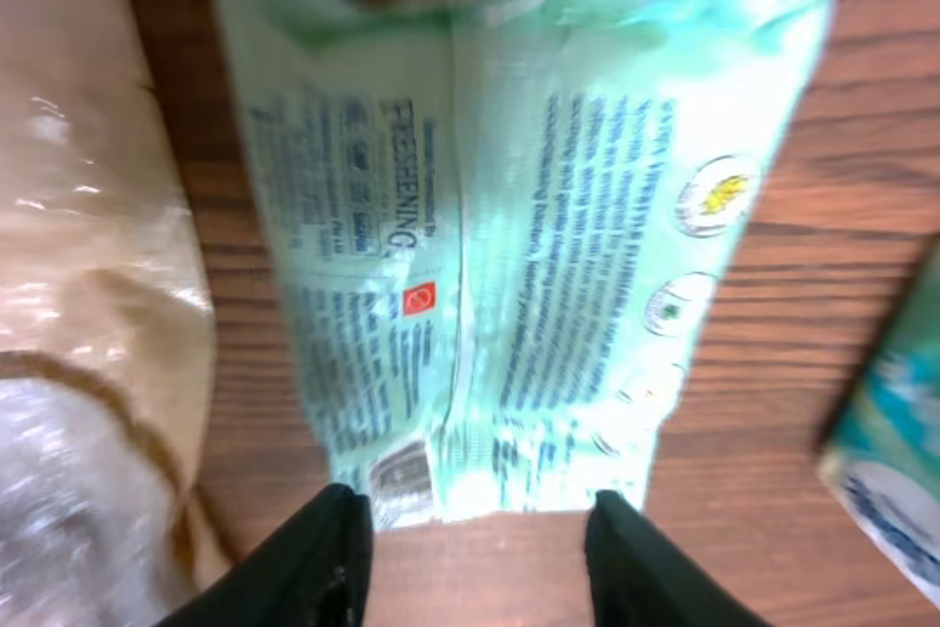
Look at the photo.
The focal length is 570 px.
How much reach is still needed along the approach axis to get level with the teal packet located at (925,460)? Answer in a sentence. In the pointing direction, the distance still to close between the jaws and the teal packet located at (925,460) is 2.5 centimetres.
left or right for the teal packet located at (925,460)
Answer in a sentence. Relative to the gripper, the teal packet located at (925,460) is on the right.
